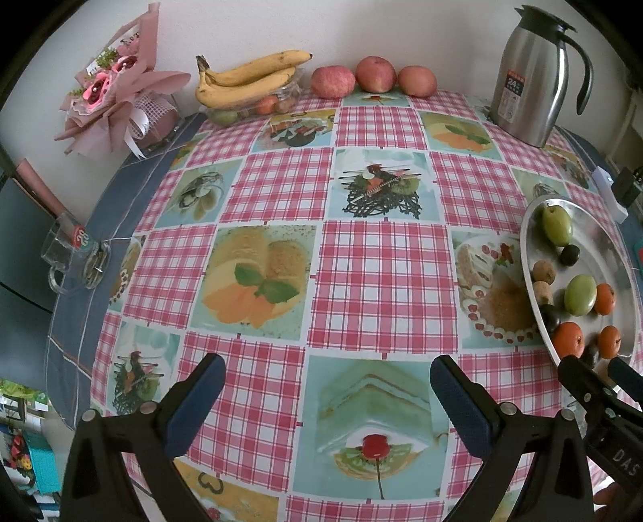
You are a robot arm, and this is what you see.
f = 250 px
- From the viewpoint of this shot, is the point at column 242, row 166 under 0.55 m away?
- yes
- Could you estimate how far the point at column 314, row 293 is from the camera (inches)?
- Estimated at 8.4 in.
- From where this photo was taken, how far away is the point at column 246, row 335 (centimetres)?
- 20.5 cm, roughly.
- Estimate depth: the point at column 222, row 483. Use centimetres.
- Estimated at 14.6 cm.
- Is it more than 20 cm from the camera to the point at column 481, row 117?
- yes
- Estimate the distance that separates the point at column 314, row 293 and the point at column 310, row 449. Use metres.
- Close to 0.130 m.
